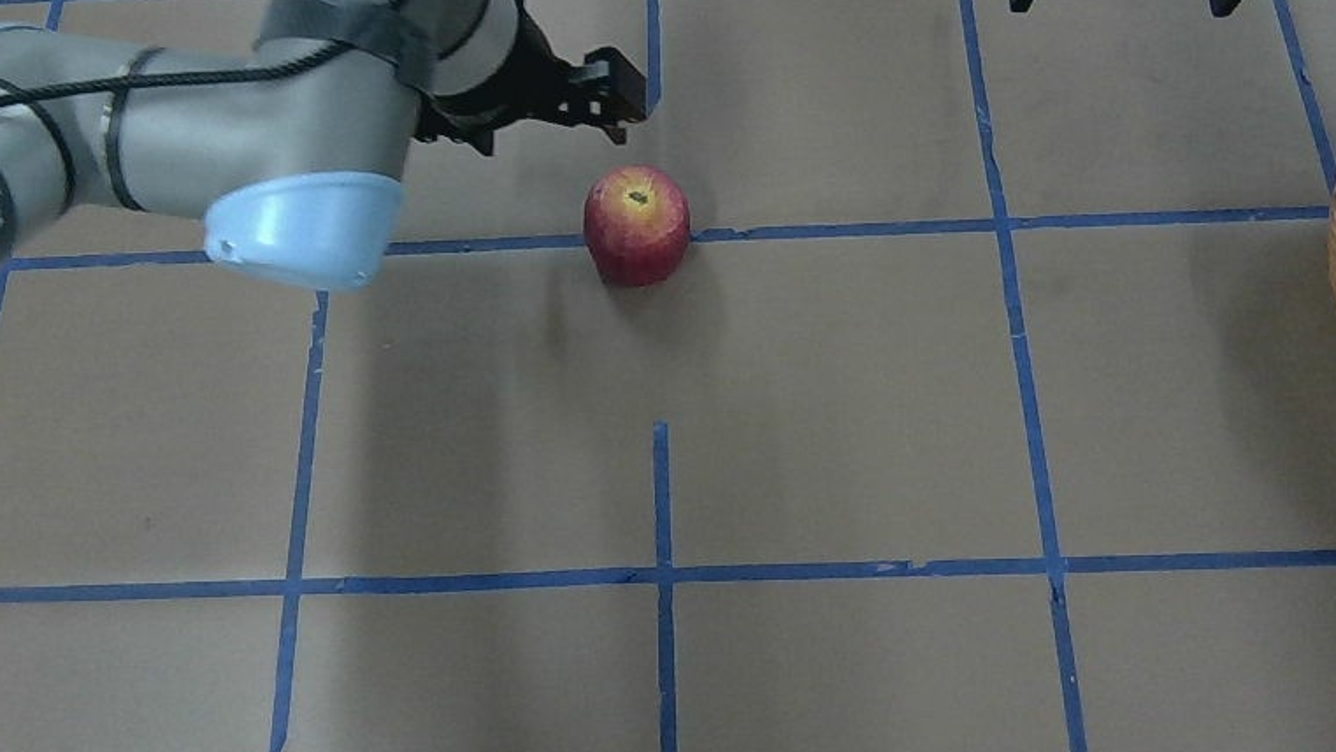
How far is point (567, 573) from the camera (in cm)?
79.1
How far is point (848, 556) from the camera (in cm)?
78.6
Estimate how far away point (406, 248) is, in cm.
89.3
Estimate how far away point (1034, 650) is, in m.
0.754
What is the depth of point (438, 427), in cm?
83.3
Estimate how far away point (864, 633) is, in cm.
76.6
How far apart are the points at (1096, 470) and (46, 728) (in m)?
0.687
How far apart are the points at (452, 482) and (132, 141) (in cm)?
37.3
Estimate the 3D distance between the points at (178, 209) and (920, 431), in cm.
49.9
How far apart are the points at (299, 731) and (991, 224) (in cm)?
57.2
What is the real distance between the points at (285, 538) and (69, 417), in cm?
18.5
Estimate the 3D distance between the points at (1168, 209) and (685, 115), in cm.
35.2
